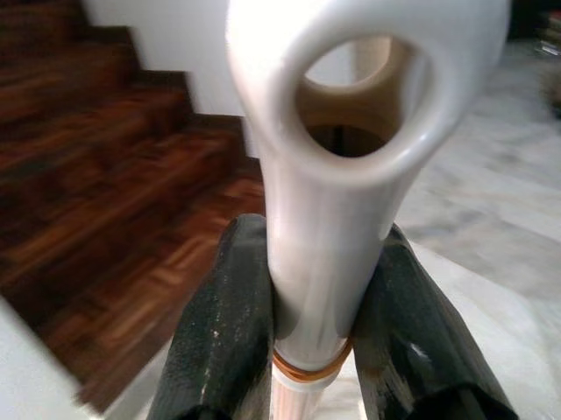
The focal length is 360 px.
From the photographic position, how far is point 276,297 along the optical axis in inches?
2.83

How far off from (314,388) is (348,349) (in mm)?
25

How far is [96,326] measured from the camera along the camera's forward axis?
2.846ft

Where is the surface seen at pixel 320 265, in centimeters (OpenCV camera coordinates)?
(0.6, 1.0, 6.2)

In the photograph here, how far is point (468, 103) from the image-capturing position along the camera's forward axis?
0.215ft

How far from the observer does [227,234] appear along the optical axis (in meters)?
0.083

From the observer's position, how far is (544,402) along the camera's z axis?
0.787 m

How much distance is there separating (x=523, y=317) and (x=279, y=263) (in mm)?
1096

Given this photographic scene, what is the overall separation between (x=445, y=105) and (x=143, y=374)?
0.972m

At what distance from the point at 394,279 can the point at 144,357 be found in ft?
3.050

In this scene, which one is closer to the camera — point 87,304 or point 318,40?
point 318,40

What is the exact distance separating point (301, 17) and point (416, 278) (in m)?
0.048

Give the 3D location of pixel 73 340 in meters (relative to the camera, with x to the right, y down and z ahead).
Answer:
(-0.502, 0.312, 0.847)

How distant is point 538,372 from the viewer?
0.830 m

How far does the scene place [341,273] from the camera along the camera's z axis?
64mm

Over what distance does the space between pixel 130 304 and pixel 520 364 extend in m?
0.959

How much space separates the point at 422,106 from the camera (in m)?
0.065

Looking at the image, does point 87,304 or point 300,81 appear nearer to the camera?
point 300,81

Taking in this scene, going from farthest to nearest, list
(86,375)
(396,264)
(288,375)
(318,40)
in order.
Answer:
(86,375) > (288,375) > (396,264) > (318,40)

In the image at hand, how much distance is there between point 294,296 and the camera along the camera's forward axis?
0.226ft

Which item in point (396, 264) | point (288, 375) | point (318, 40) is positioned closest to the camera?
point (318, 40)

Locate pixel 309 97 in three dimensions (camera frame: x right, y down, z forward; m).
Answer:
(0.005, -0.021, 0.065)

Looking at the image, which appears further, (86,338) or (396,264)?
(86,338)
